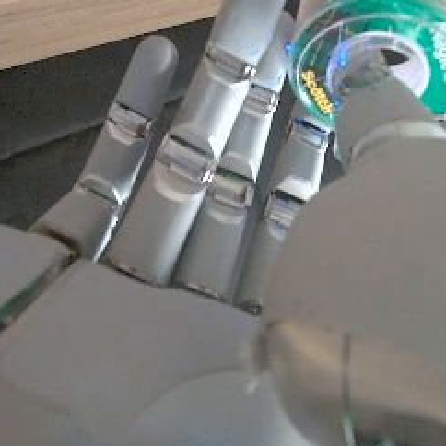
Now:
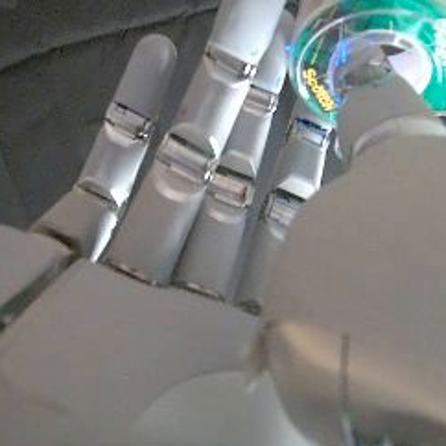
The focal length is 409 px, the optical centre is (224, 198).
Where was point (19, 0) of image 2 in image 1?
out of view
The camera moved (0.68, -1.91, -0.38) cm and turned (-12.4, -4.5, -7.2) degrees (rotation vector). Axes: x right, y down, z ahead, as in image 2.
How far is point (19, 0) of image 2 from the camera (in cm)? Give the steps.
In image 1: out of view, so can't triangulate
Depth by eye ≈ 48.6 cm
